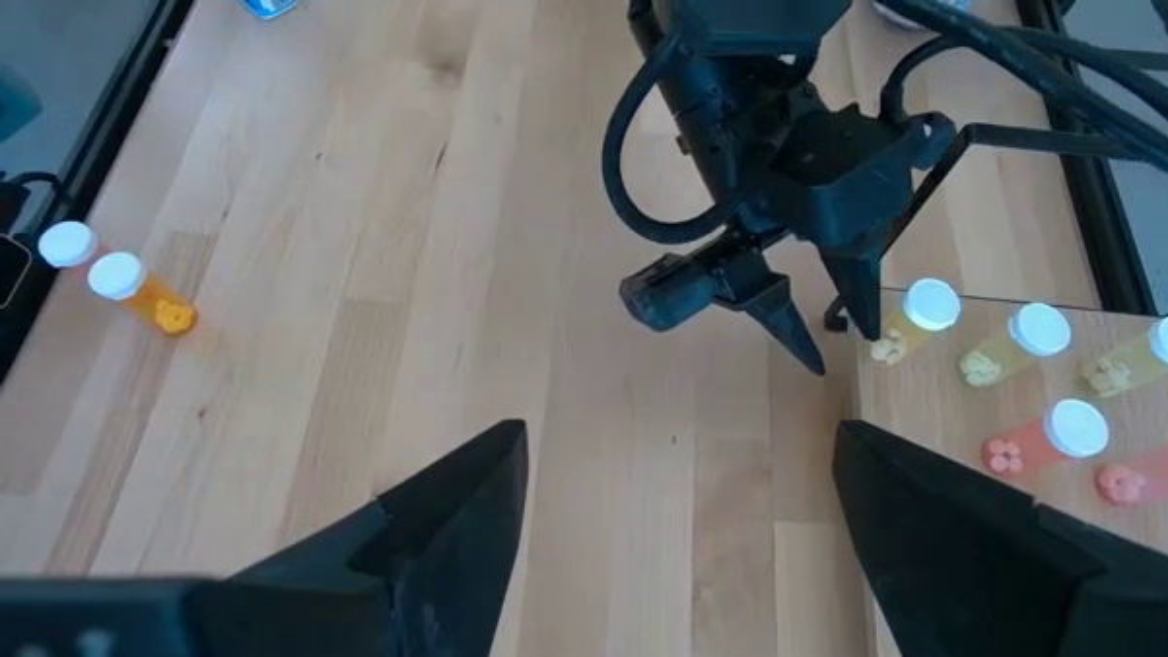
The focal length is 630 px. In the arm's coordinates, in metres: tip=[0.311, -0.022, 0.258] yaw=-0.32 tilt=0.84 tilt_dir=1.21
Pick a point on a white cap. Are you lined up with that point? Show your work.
White cap: at (929, 302)
Going straight down, the gripper lands at: (612, 602)
Error right in the picture ≈ 0.154 m
Error up in the picture ≈ 0.132 m
Picture right, in the arm's axes = (cos(yaw), sin(yaw)) = (cos(-0.32), sin(-0.32)) = (0.949, -0.315)
Picture up, in the arm's axes = (-sin(yaw), cos(yaw)) = (0.315, 0.949)
Move = error right * picture right + error up * picture up = 0.154 * (0.949, -0.315) + 0.132 * (0.315, 0.949) = (0.188, 0.077) m
Goal = tip + move = (0.311, -0.022) + (0.188, 0.077) = (0.499, 0.055) m
Length of the move = sqrt(0.188^2 + 0.077^2) = 0.203 m
Lined up (within 0.02 m)? 0.203 >= 0.02, so no
